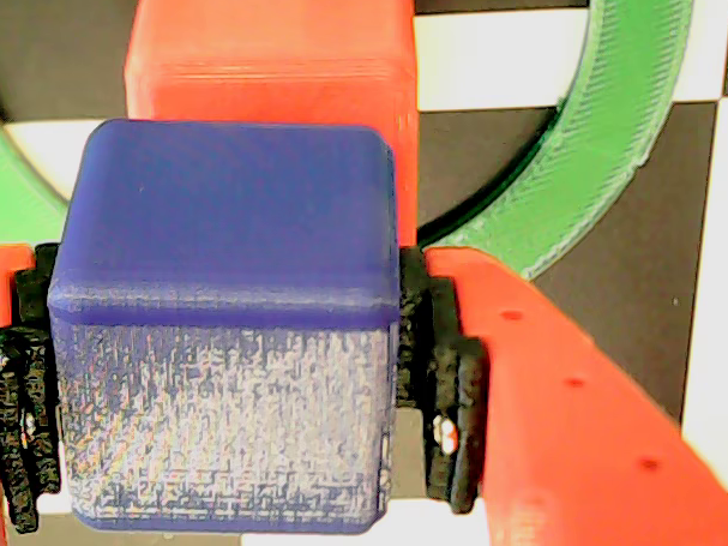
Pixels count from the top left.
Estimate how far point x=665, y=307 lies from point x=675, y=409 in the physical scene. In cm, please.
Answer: 2.1cm
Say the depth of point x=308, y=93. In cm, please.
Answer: 8.8cm
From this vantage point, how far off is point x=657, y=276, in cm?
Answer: 11.4cm
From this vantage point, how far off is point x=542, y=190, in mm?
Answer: 107mm
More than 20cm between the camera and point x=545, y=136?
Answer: no
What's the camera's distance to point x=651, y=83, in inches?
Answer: 3.9in
